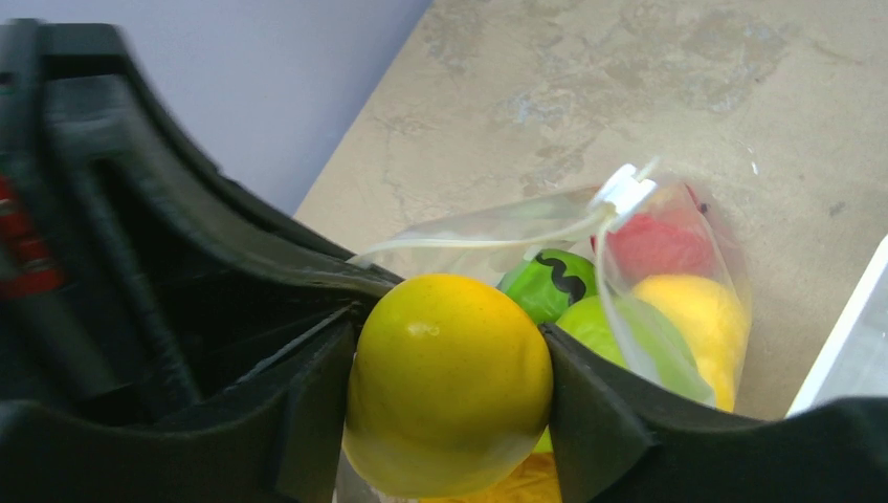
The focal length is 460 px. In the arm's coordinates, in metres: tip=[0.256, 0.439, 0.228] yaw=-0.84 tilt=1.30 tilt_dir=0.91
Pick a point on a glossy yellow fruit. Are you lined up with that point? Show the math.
Glossy yellow fruit: pixel (451, 369)
Spot straight below the gripper: (446, 338)
Gap right in the image ≈ 0.020 m
Gap up in the image ≈ -0.017 m
Image right, in the arm's axes = (cos(yaw), sin(yaw)) = (cos(-0.84), sin(-0.84)) = (0.667, -0.745)
Image up, in the arm's axes = (-sin(yaw), cos(yaw)) = (0.745, 0.667)
Move = gap right · image right + gap up · image up = 0.020 · (0.667, -0.745) + (-0.017) · (0.745, 0.667) = (0.001, -0.026) m
New position = tip + move = (0.256, 0.439) + (0.001, -0.026) = (0.257, 0.413) m
Distance to move = √(0.001² + (-0.026)²) = 0.026 m
Lined up (within 0.02 m)? 0.026 ≥ 0.02, so no
